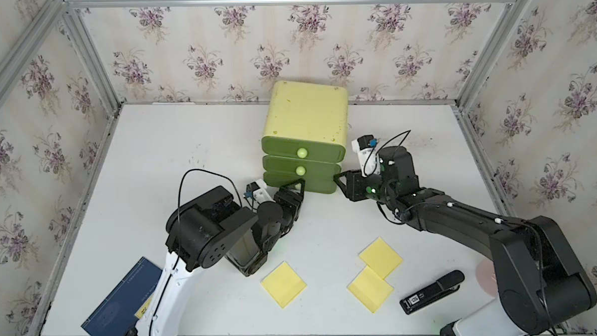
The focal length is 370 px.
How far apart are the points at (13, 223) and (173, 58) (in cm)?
60.8
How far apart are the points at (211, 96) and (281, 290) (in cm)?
67.2
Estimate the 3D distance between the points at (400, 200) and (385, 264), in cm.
26.6
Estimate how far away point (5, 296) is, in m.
0.78
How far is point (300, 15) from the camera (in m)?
1.04
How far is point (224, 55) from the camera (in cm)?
114.0
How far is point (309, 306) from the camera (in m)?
0.82
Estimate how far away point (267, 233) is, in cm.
80.5
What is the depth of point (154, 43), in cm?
109.7
